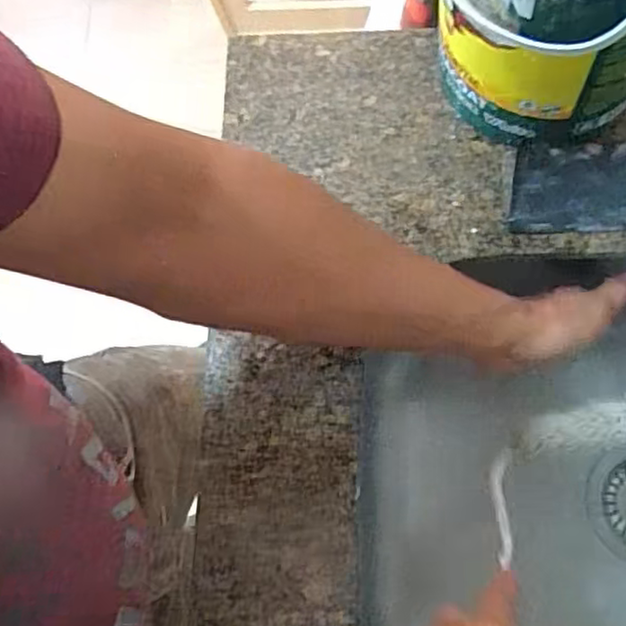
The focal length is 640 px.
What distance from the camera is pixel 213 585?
0.445 metres

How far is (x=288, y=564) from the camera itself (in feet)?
1.443

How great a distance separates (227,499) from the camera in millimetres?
458

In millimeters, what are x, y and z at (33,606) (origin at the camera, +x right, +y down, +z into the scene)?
(-118, 126, 307)

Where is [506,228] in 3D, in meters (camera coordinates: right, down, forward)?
(0.147, -0.064, 0.463)

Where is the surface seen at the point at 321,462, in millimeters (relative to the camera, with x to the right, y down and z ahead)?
(8, 102, 451)

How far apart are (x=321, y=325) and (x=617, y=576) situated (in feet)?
1.341

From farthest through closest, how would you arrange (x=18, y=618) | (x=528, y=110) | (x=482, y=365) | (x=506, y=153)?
1. (x=482, y=365)
2. (x=506, y=153)
3. (x=528, y=110)
4. (x=18, y=618)

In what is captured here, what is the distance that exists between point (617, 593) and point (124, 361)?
20.54 inches

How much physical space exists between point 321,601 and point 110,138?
0.310m

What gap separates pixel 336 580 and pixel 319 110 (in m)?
0.348

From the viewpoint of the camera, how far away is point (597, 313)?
1.460 ft

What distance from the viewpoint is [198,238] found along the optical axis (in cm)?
34.2

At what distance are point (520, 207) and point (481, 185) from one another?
0.115 feet

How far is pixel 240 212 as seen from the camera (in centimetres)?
34.5

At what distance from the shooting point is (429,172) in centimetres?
48.4

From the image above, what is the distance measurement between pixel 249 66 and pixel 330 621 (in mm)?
421

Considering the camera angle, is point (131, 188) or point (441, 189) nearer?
point (131, 188)

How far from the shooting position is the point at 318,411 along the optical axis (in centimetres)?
45.8

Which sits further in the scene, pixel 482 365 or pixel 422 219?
pixel 482 365

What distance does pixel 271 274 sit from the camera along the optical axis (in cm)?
36.6

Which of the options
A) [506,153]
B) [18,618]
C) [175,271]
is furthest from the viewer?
[506,153]

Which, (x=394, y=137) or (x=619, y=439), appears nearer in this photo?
(x=619, y=439)
